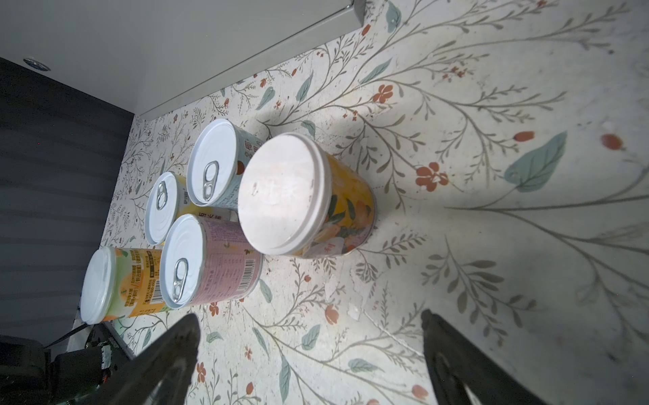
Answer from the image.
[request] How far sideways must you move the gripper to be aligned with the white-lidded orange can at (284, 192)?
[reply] 0.013m left
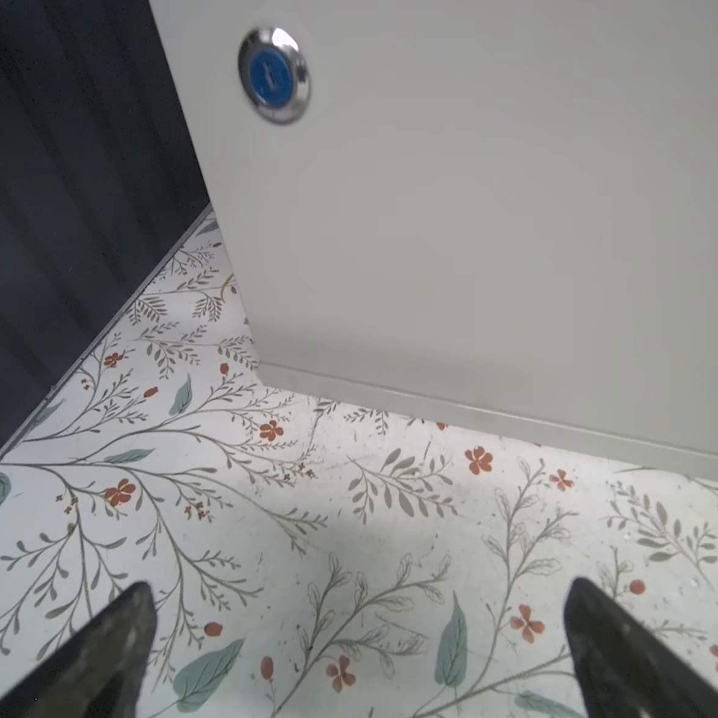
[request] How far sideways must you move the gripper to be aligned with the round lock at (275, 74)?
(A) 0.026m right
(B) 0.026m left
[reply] B
